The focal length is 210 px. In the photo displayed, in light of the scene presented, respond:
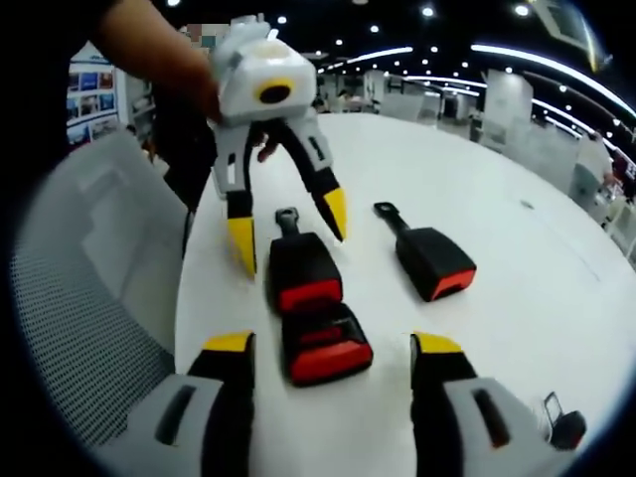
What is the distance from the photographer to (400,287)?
0.551 feet

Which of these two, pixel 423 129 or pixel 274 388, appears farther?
pixel 423 129

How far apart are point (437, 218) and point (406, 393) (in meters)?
0.218

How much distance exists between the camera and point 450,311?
0.145 meters

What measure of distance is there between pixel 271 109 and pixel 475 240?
25.8cm

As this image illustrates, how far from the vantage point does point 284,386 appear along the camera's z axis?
11.0cm

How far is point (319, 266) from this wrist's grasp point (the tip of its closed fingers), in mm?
52

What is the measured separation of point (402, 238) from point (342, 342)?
0.383 feet

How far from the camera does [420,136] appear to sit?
27.71 inches

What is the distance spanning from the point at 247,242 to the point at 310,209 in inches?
4.75

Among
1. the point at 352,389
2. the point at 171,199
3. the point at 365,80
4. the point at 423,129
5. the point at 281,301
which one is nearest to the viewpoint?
the point at 352,389

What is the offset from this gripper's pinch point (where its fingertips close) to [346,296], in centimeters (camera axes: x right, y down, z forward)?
(1.3, -2.0, 3.9)

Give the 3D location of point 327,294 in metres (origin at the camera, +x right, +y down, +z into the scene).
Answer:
(0.002, 0.035, 0.142)

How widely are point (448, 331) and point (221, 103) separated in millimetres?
242

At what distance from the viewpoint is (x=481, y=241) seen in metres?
0.209

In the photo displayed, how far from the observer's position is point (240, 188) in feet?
0.515

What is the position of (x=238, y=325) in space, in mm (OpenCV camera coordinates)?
(-66, 63, 144)

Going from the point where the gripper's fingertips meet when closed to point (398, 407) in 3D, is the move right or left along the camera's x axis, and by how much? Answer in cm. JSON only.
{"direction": "right", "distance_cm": 4.1}

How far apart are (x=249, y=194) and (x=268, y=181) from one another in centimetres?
20.4

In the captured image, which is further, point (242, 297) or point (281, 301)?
point (242, 297)

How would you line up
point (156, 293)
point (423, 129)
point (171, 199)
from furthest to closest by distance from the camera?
point (423, 129)
point (171, 199)
point (156, 293)

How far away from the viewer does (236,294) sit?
16.7cm

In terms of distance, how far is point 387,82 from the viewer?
4.328m

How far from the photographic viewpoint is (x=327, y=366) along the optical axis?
99 millimetres

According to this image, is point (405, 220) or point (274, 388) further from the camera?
point (405, 220)

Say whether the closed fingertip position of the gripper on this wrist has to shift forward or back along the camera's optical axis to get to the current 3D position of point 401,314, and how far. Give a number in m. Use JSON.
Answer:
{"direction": "forward", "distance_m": 0.023}

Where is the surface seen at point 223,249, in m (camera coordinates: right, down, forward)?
(-0.112, 0.006, 0.213)
